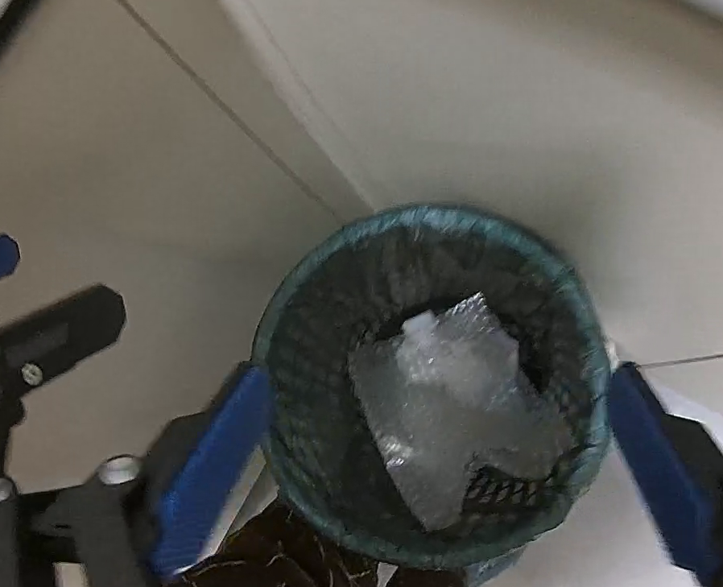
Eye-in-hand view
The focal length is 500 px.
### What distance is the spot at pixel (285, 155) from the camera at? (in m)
0.490m

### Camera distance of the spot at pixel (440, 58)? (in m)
0.172m

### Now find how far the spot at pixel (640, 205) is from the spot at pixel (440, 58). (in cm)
10.3cm

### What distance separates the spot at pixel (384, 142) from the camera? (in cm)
31.4cm

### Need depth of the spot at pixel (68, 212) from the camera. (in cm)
30.5cm

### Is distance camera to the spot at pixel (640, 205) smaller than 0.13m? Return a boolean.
false

